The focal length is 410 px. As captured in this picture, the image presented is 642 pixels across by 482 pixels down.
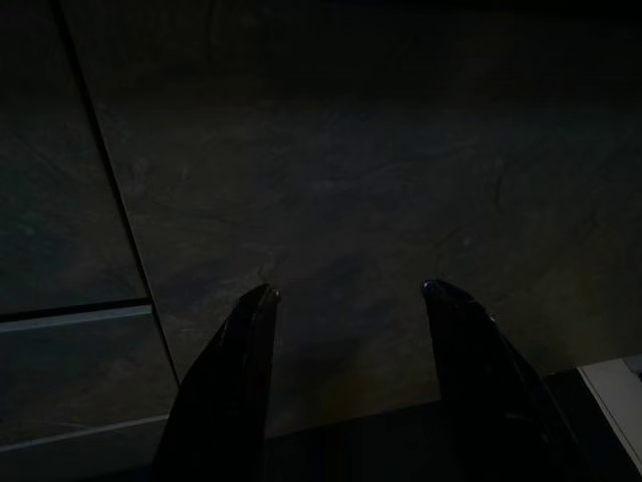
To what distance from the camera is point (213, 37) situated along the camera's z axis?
12.8cm

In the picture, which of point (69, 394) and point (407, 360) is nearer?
point (69, 394)

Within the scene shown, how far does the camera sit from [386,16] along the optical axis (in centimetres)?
13.4

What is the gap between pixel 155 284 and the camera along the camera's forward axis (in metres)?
0.20

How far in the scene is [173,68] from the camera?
0.13 meters

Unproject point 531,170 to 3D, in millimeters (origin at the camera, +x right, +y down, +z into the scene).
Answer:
(101, -34, 200)

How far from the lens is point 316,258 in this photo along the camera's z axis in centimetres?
21.2

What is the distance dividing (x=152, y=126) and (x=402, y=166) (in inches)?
3.96

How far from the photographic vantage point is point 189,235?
181 mm

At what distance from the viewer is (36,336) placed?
0.664 ft

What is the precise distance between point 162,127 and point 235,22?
1.77 inches

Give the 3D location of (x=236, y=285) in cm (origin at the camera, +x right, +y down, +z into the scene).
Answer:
(-4.6, 2.3, 21.2)

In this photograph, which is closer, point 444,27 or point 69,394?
point 444,27

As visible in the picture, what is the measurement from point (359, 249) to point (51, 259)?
141 millimetres

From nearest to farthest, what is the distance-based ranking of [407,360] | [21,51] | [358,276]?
[21,51] → [358,276] → [407,360]

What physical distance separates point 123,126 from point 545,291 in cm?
29.7

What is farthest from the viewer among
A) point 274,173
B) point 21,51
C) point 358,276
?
point 358,276

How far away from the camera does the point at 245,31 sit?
129 mm

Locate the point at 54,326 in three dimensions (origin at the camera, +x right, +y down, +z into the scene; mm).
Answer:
(-133, 42, 201)

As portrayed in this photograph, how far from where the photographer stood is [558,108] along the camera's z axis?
177 mm

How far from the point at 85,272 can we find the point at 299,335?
0.431ft

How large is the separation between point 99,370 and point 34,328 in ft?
0.17

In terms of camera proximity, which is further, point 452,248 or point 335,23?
point 452,248
